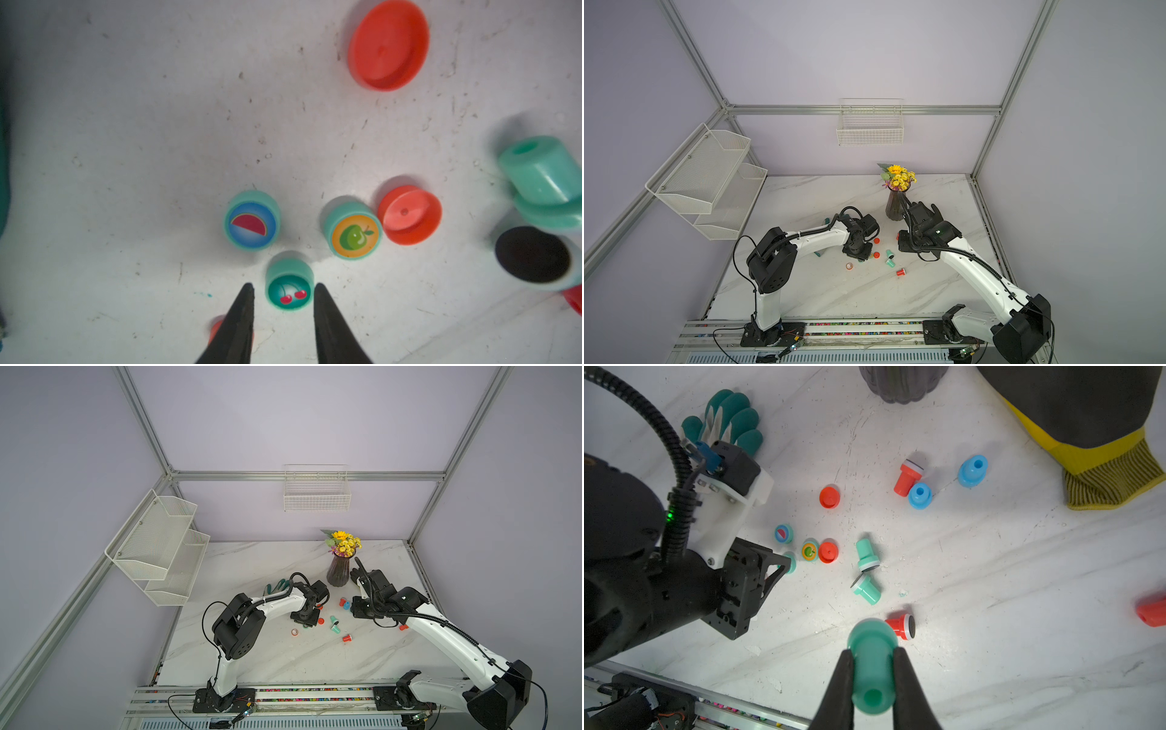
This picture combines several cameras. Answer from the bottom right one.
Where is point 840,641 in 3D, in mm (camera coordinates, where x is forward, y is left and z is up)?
(275, 42, -123)

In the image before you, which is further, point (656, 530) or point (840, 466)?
point (840, 466)

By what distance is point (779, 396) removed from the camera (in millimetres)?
288

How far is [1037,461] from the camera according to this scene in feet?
0.70

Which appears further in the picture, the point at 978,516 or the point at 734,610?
the point at 978,516

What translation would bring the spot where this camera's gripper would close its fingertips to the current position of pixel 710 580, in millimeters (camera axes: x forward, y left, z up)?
(73, 134, 23)

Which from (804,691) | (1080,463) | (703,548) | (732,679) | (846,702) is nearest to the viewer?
(846,702)

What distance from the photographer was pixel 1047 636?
0.22 meters

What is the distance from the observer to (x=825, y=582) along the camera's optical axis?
0.28 metres

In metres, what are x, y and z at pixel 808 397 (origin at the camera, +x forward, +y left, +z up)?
(0.277, 0.086, 0.186)

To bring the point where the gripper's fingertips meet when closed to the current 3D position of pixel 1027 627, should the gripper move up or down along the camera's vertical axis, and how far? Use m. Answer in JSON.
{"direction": "down", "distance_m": 0.034}

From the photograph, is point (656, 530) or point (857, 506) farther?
point (857, 506)

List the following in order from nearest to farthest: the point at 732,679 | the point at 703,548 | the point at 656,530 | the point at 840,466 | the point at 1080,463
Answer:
the point at 656,530 < the point at 703,548 < the point at 1080,463 < the point at 840,466 < the point at 732,679

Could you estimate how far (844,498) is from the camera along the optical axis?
0.27 m

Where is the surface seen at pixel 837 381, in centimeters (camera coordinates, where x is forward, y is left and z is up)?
(26.6, 4.4, 19.7)

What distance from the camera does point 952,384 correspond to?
23.2cm

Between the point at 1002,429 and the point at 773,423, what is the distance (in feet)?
0.97

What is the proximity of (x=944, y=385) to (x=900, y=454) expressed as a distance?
85 mm

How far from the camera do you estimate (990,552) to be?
0.744 ft

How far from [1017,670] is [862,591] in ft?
0.62

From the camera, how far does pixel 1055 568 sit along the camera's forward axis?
212 millimetres

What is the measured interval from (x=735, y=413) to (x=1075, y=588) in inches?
18.20

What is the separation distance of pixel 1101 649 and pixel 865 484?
0.982 ft

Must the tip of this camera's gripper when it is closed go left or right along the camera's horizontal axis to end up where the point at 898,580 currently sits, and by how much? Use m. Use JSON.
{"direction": "right", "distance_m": 0.033}

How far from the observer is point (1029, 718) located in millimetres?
222

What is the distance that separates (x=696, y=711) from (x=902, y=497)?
0.48 metres

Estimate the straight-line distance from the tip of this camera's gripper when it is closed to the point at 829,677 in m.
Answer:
0.23
